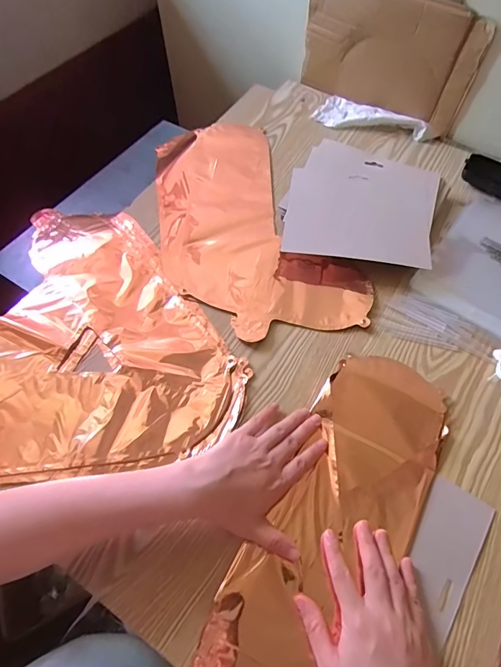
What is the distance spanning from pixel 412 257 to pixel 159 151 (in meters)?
0.461

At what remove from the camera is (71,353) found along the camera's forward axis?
483 mm

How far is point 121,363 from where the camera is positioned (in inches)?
18.72

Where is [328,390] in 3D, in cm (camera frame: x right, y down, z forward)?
(8.8, 6.4, 45.4)

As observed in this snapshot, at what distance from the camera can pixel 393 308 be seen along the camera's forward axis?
51.4 centimetres

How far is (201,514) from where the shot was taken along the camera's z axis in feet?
1.164

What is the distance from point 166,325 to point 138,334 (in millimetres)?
36

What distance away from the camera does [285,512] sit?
400 mm

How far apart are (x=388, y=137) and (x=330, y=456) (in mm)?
555

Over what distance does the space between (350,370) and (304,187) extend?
28.3 centimetres

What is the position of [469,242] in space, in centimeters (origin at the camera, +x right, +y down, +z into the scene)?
(30.6, -12.7, 56.3)

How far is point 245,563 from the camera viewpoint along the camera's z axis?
1.234ft

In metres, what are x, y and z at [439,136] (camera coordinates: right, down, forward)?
(0.319, -0.333, 0.682)

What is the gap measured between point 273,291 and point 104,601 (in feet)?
1.231

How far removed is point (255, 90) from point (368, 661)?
0.841 metres

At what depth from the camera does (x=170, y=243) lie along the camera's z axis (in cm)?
57.1

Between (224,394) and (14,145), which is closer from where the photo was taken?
(224,394)

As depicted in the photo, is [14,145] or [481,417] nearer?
[481,417]

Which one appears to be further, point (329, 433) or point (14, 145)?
point (14, 145)

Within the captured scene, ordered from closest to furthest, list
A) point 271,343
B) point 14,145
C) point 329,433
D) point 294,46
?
point 329,433, point 271,343, point 14,145, point 294,46

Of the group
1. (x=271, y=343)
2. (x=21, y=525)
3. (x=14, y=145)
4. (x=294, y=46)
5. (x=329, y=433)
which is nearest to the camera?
(x=21, y=525)

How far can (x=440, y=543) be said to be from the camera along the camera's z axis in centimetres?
38.6

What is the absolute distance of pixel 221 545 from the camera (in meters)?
0.384
